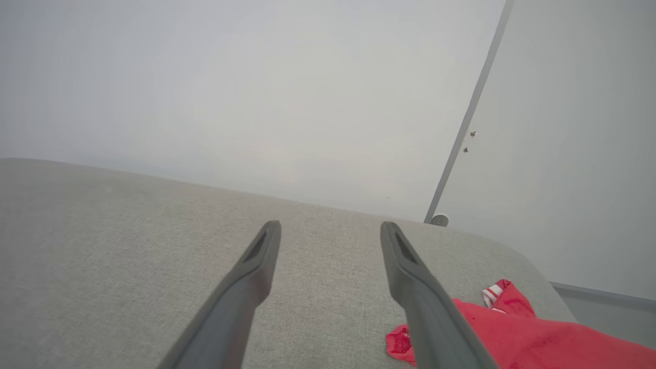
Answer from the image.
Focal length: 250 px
**Question:** Roughly how far is the garment near column 533, row 338 from the spot at column 505, row 179 in the actual scene, in centimeters?
**Answer:** 50 centimetres

**Question:** is the spot at column 297, row 179 more distant from the lens than the garment near column 533, row 338
(Y/N)
**Answer:** Y

**Question:** Is the spot at column 130, row 239 farther from the camera than the spot at column 505, row 179? (Y/N)
**Answer:** N

**Question:** Let me know the depth of the spot at column 69, row 126. Measure in centimeters.
**Answer:** 62 centimetres

**Question:** Let me know the depth of the spot at column 342, row 158. Measure in centimeters.
**Answer:** 58 centimetres

